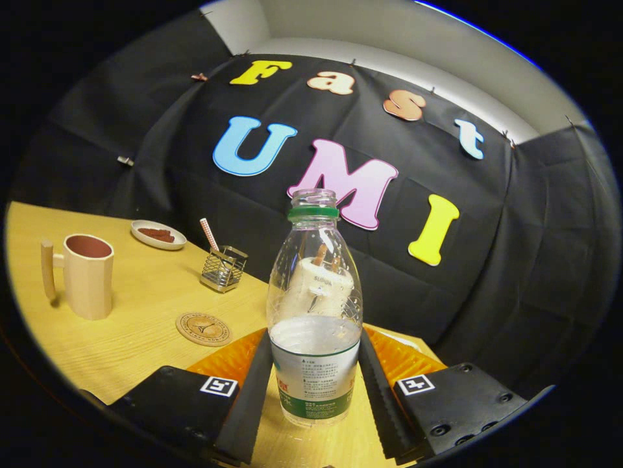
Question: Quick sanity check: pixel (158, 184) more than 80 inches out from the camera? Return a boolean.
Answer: false

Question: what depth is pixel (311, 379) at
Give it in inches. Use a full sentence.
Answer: From the viewpoint of this photo, pixel (311, 379) is 3.8 inches away.

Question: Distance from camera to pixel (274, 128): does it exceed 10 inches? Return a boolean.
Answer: true

